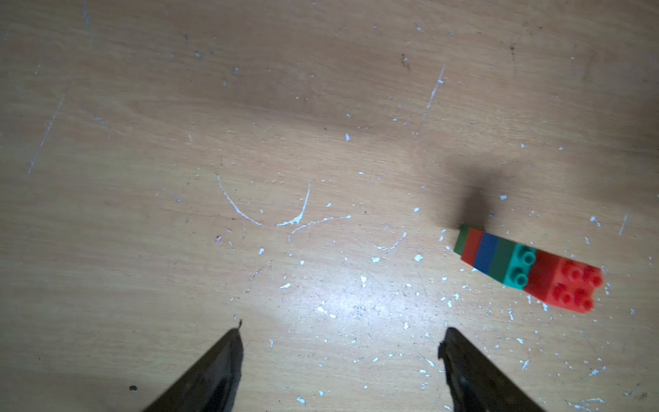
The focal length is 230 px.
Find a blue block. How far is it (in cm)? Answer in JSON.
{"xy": [488, 242], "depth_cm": 20.0}
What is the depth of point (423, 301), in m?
0.28
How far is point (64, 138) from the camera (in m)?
0.23
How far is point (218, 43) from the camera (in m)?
0.23
